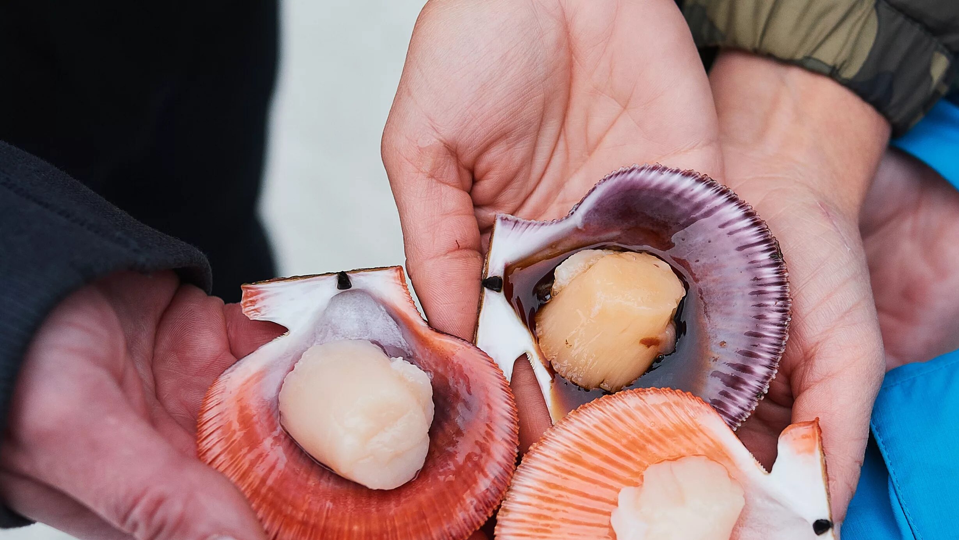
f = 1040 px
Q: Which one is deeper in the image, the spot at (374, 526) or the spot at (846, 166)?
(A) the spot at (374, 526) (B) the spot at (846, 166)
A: B
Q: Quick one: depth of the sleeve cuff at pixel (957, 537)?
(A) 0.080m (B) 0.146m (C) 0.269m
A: C
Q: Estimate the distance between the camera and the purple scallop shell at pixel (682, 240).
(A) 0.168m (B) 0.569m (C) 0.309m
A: C
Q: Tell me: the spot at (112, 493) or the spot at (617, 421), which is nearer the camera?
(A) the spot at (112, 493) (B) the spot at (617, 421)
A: A
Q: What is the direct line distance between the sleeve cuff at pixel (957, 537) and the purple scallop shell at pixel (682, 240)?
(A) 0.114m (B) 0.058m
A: A
